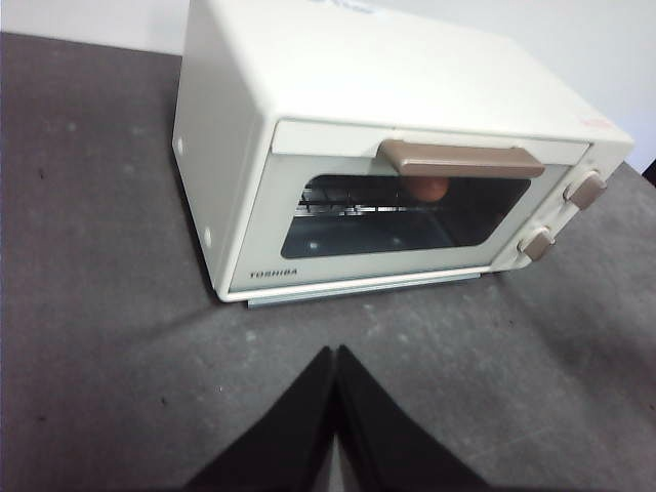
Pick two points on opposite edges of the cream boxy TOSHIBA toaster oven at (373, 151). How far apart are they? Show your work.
Real size ≈ 42.5 cm
Opposite edges: (175, 151), (627, 151)
Size in pixels = 627 − 175 = 452 px
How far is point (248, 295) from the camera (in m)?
0.383
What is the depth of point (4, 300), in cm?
34.5
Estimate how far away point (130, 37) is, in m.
0.651
